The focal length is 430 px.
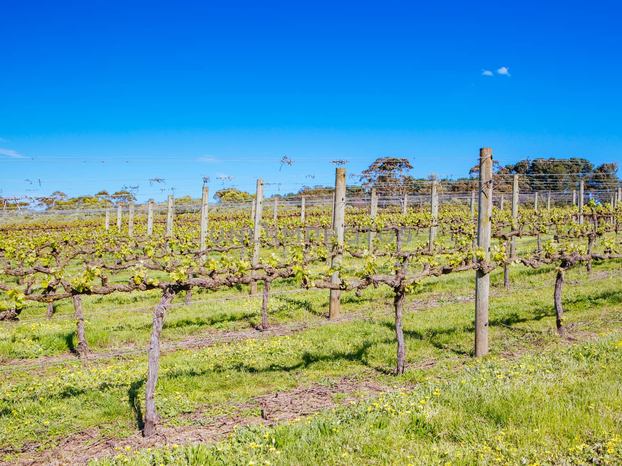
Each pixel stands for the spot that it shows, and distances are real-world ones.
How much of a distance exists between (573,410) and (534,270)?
1025cm

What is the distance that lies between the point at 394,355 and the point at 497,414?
9.01 feet

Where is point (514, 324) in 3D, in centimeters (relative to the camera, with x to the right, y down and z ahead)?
(407, 184, 855)

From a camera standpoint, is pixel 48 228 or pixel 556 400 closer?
pixel 556 400

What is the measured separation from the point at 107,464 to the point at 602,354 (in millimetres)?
6340

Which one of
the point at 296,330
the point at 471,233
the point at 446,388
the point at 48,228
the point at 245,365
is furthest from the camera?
the point at 48,228

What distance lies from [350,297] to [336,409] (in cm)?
662

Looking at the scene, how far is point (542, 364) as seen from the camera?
5933mm

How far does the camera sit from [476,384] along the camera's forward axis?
524 centimetres

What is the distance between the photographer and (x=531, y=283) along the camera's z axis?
1233 cm

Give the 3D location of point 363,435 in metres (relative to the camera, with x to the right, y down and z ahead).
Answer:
(0.51, 1.97, 4.15)

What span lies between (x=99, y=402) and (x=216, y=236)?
20115mm

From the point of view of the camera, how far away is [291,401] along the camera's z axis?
18.4ft

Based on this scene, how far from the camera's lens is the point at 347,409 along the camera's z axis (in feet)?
16.5

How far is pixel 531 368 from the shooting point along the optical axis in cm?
562

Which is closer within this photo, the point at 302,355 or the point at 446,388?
the point at 446,388

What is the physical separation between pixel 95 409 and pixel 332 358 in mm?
3560

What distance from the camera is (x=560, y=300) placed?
26.5ft

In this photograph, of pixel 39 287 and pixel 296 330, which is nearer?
pixel 296 330

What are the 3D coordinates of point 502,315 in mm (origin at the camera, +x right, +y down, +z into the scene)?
(4073, 1773, 9116)

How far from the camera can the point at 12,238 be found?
60.9 ft

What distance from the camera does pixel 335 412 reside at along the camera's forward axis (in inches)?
196

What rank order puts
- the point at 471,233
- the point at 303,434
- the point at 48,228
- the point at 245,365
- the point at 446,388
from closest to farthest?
the point at 303,434 < the point at 446,388 < the point at 245,365 < the point at 471,233 < the point at 48,228
